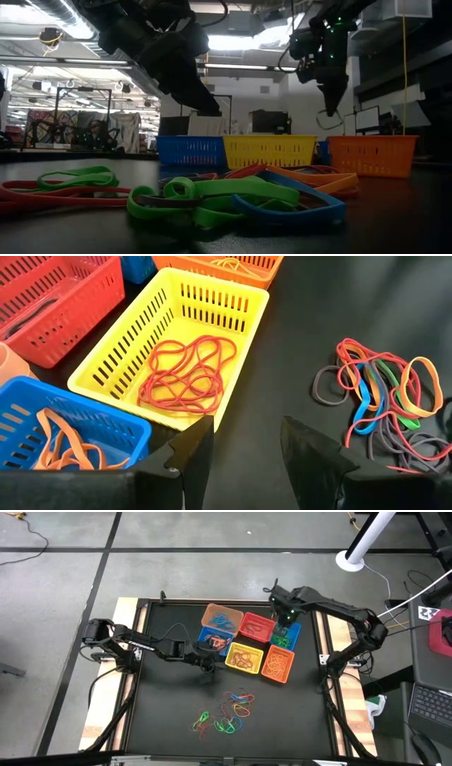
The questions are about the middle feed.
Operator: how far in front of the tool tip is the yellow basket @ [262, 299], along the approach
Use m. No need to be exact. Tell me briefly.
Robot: Close to 0.13 m.
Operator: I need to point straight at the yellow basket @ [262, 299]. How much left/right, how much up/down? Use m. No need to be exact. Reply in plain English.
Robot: 0.02 m to the right and 0.06 m up, then it's aligned.
